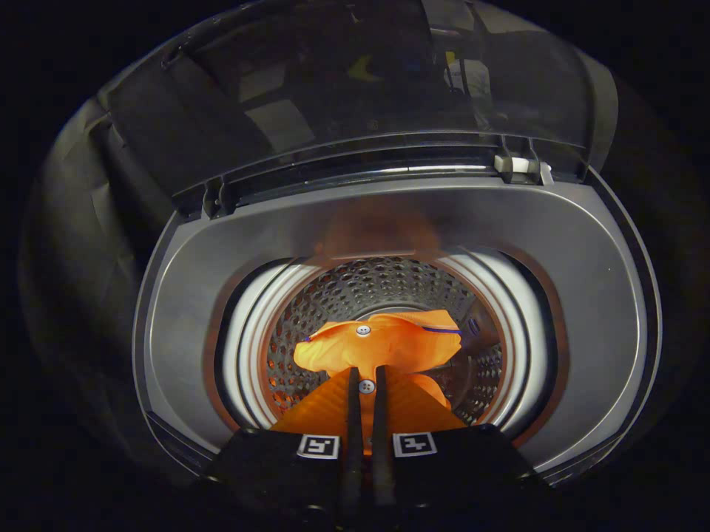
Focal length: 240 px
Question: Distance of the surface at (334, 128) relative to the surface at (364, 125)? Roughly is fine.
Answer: Roughly 2 cm.

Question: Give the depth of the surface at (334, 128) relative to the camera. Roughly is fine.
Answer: Roughly 13 cm.

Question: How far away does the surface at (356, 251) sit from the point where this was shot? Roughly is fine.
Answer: Roughly 20 cm.

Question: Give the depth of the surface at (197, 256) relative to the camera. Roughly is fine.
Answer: Roughly 17 cm.

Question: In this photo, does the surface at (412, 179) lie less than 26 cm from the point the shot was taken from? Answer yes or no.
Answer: Yes.

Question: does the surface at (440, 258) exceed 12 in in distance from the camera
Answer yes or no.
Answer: No.

